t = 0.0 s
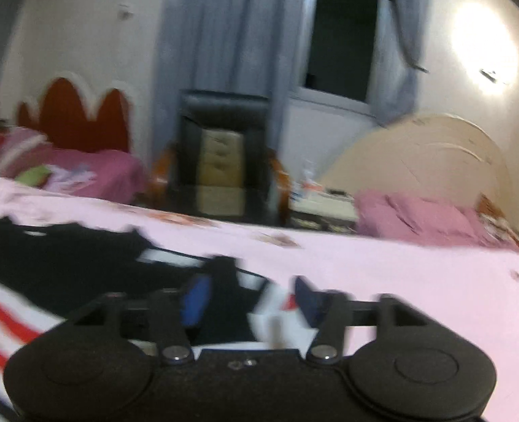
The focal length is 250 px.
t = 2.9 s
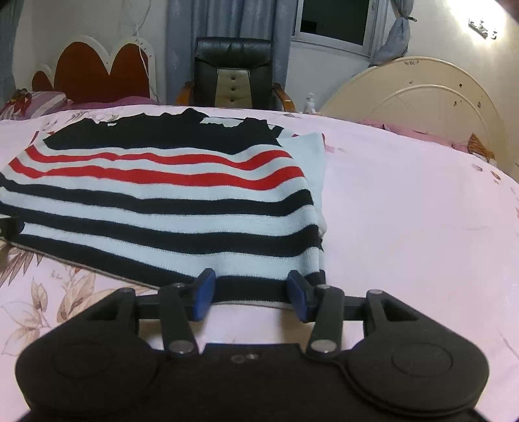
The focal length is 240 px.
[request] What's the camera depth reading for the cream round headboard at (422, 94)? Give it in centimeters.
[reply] 117 centimetres
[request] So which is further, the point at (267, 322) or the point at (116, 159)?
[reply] the point at (116, 159)
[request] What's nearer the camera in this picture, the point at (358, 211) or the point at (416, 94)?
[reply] the point at (358, 211)
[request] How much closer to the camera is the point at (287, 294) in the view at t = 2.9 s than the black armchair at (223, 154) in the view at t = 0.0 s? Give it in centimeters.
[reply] 103 centimetres
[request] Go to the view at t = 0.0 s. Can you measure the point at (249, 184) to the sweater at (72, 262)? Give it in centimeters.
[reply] 107 centimetres
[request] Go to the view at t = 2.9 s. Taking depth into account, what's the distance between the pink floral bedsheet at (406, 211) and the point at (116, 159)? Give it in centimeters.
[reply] 32 centimetres
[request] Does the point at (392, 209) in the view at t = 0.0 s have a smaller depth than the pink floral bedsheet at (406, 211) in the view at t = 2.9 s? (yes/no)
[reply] no
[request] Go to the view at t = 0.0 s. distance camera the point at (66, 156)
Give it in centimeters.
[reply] 126 centimetres
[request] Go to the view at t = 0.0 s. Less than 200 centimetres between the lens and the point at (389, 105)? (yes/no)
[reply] yes
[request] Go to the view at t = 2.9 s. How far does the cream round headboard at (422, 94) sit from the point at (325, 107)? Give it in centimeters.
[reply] 72 centimetres
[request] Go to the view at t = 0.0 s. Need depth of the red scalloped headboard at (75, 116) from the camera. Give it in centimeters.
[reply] 127 centimetres
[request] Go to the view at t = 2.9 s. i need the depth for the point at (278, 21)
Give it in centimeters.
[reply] 100 centimetres
